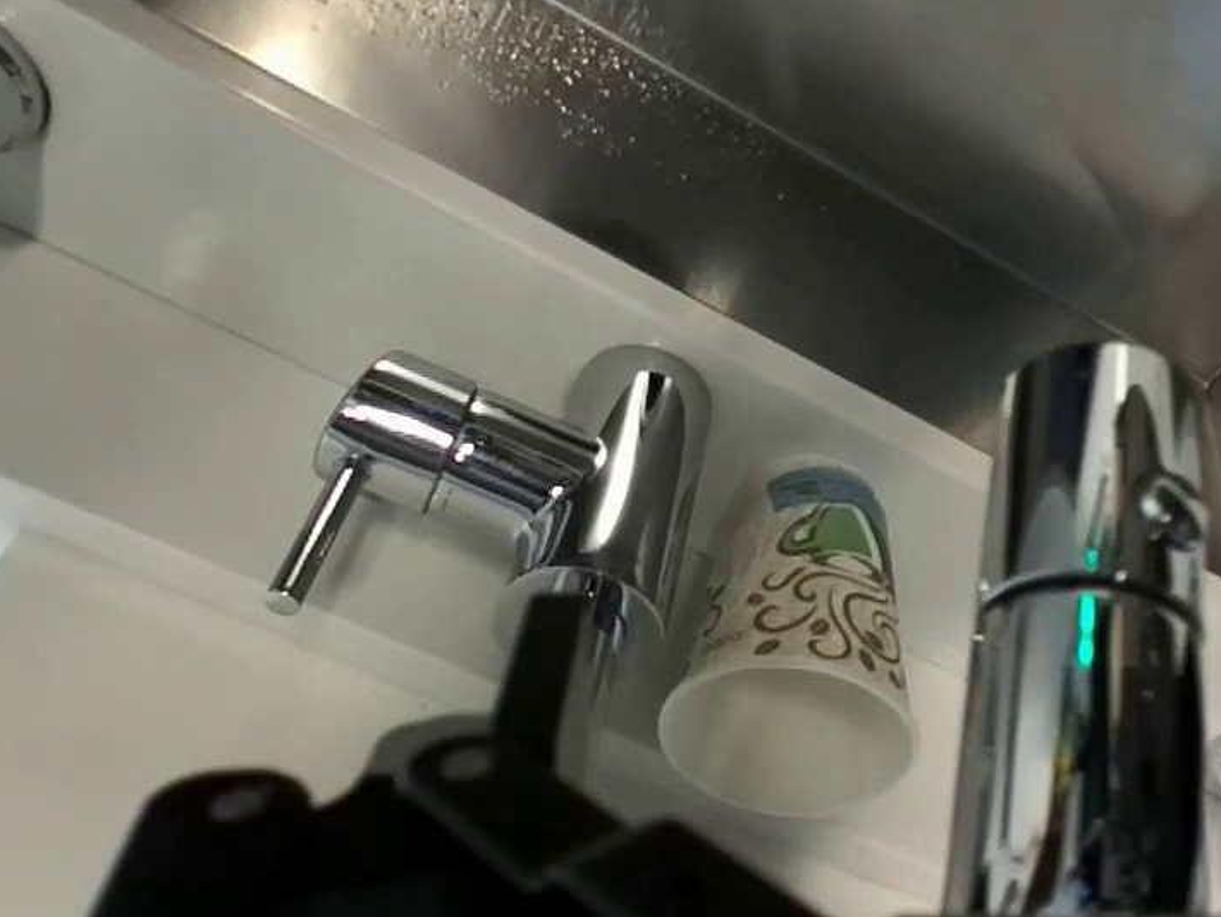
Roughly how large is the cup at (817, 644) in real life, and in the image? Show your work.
True size ≈ 12.5 cm
Edges: (760, 811), (871, 491)
Size in the image = √((871 − 760)² + (811 − 491)²) = 339 px
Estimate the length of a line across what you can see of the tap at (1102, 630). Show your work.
True size ≈ 2.7 cm
Edges: (976, 629), (1200, 631)
Size in the image = √((1200 − 976)² + (631 − 629)²) = 224 px
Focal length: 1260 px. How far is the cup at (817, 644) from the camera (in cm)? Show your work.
Distance = focal length × true size / size in the image = 1260 × 12.5 / 339 = 46.5 cm
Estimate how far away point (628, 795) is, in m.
0.46
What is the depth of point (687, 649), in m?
0.46
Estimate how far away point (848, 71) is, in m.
0.57
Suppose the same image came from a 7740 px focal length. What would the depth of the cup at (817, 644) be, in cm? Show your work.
Distance = focal length × true size / size in the image = 7740 × 12.5 / 339 = 285.4 cm
